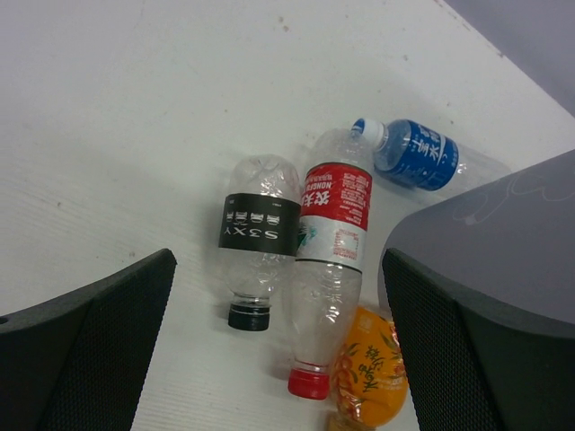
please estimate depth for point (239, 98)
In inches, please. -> ~13.1 in
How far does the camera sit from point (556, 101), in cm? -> ~63.0 cm
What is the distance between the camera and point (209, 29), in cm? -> ~33.4 cm
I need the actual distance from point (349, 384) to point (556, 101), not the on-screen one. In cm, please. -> ~65.9 cm
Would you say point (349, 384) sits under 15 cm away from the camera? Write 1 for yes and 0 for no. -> 0
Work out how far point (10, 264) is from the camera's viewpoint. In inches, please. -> ~9.0 in
